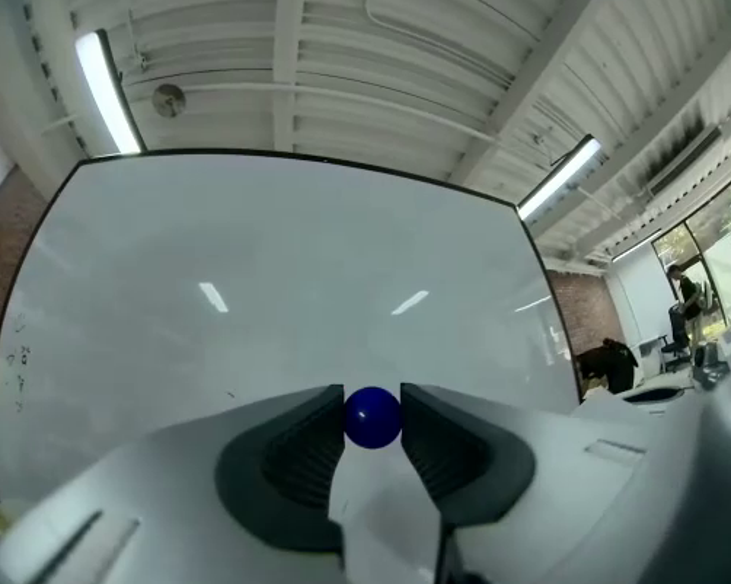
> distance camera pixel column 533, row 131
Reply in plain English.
Measured from the camera, pixel column 533, row 131 is 1.27 meters away.
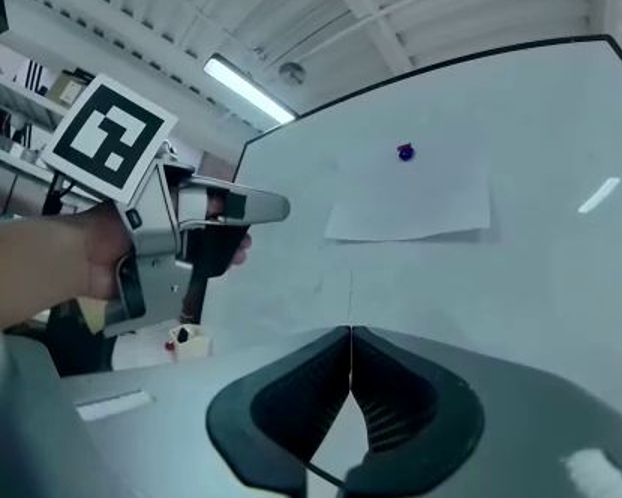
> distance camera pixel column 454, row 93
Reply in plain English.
Measured from the camera, pixel column 454, row 93 is 0.32 meters away.
